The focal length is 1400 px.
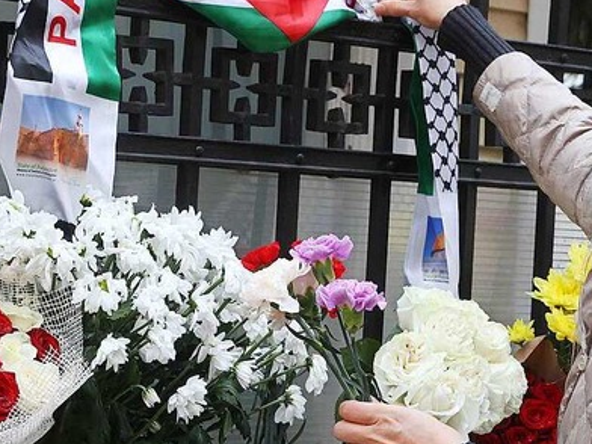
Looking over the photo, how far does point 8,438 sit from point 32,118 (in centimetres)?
65

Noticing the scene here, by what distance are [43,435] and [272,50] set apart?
0.98m

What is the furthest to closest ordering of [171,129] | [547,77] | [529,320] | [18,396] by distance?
1. [171,129]
2. [529,320]
3. [547,77]
4. [18,396]

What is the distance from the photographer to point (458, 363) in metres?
2.52

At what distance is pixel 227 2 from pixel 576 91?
111 centimetres

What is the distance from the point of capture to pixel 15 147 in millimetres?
2437

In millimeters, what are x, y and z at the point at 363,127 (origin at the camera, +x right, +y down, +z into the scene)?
(144, -202, 3003)

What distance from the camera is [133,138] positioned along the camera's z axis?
2.66 meters

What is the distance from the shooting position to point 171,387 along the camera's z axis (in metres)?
2.35

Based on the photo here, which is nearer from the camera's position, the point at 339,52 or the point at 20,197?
the point at 20,197

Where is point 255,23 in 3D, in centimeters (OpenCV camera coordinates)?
(-8, -39, 273)

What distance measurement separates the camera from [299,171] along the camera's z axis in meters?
2.88

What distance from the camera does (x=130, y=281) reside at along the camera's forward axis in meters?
2.30

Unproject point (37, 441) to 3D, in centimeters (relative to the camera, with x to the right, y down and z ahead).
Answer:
(-40, 34, 222)

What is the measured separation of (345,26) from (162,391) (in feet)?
3.13

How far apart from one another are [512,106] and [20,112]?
1.02 meters

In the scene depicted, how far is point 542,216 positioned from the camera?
3.40 meters

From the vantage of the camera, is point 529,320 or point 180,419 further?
point 529,320

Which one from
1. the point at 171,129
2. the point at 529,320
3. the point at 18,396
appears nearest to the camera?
the point at 18,396

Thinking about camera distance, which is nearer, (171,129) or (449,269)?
(449,269)

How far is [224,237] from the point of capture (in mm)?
2479

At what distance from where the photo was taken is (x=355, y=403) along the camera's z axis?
2.23 meters

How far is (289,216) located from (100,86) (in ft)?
1.82
